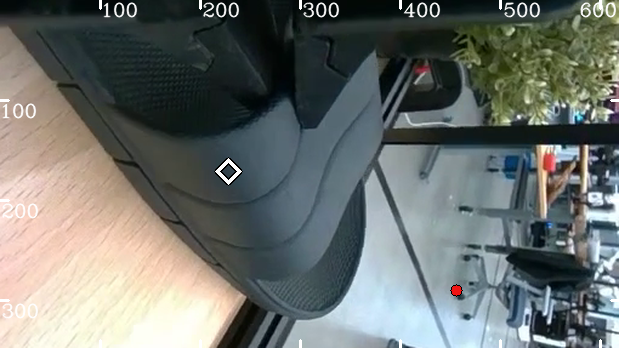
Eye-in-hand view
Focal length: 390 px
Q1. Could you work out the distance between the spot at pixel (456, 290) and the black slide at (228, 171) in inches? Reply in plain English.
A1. The segment joining the spot at pixel (456, 290) and the black slide at (228, 171) has a length of 147.7 inches.

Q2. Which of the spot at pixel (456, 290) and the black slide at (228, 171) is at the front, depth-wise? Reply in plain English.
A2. In the comparison between the spot at pixel (456, 290) and the black slide at (228, 171), the closer to the camera is the black slide at (228, 171).

